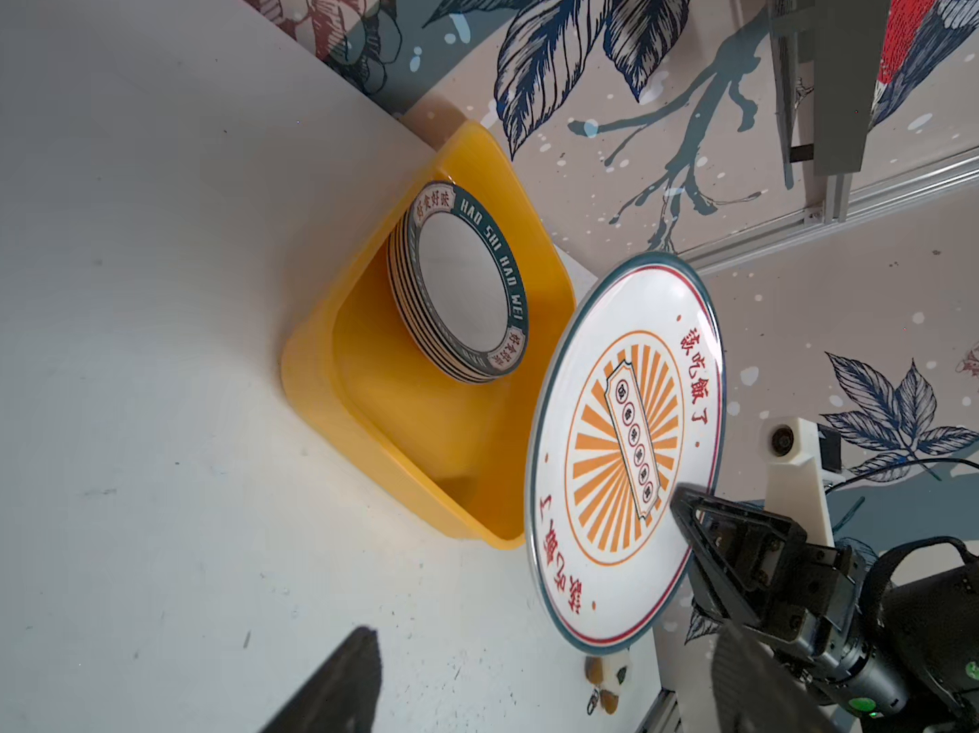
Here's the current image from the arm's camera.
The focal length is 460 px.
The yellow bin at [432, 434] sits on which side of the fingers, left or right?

The answer is left.

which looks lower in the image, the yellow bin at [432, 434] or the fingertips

The fingertips are lower in the image.

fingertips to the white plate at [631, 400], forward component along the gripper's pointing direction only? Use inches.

5.5 inches more.

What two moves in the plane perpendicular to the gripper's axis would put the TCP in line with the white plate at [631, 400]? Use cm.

Go 4.5 centimeters right and 2.2 centimeters down.

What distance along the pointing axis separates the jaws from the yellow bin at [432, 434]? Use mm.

Approximately 296 millimeters.

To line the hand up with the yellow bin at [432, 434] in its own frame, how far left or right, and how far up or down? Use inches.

Move 3.9 inches left and 5.5 inches down.

